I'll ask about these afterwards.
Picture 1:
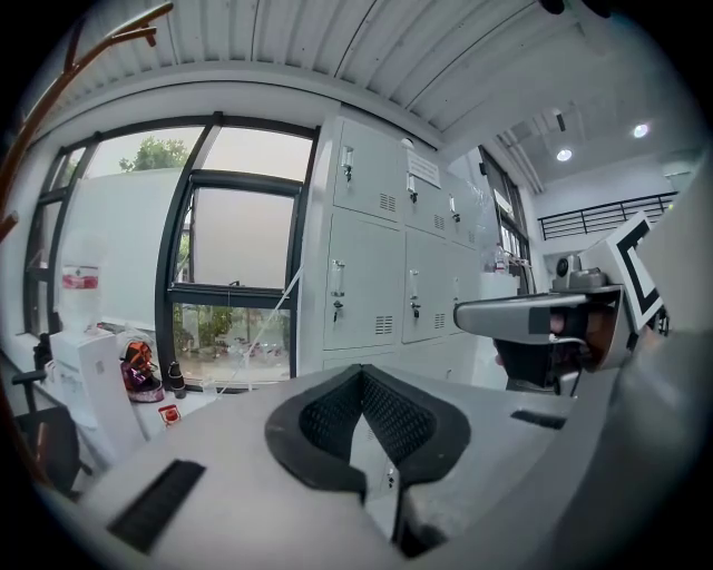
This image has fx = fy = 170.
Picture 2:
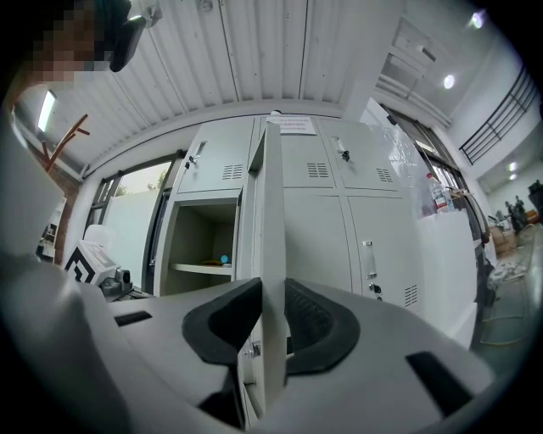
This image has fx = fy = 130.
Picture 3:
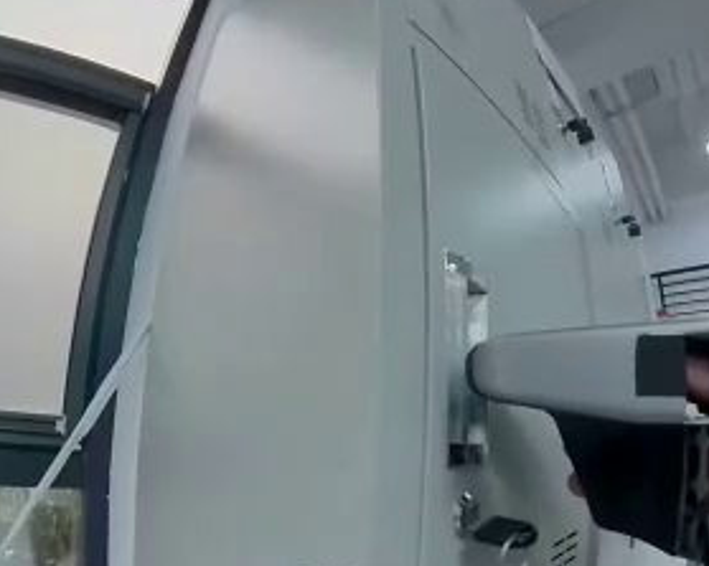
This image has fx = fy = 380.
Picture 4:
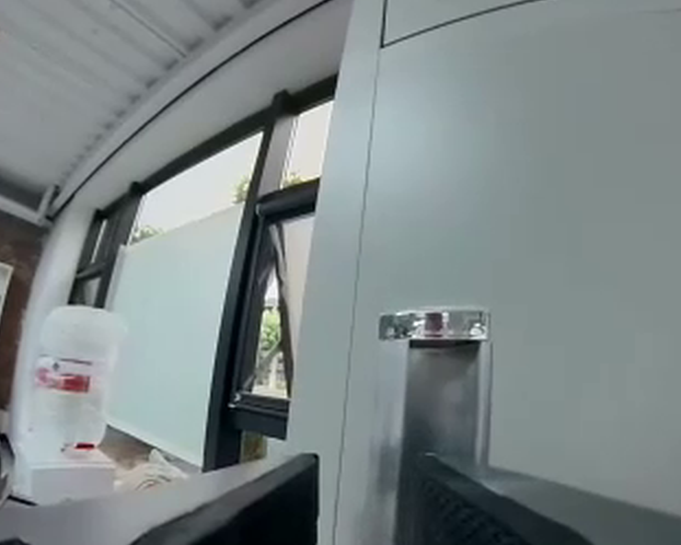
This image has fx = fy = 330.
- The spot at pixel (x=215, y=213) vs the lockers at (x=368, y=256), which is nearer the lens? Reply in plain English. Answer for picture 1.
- Going with the lockers at (x=368, y=256).
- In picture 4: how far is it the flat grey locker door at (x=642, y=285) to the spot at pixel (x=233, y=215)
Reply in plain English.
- Approximately 1656 mm.
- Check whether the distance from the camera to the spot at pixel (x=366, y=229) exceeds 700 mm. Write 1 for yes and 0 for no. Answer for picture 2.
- 0
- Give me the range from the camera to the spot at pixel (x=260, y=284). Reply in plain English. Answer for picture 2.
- It's roughly 101 mm from the lens.
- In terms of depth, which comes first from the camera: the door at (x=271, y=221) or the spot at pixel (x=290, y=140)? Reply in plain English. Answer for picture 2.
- Looks like the door at (x=271, y=221).
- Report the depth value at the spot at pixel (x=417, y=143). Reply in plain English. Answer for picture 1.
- 1364 mm from the camera.
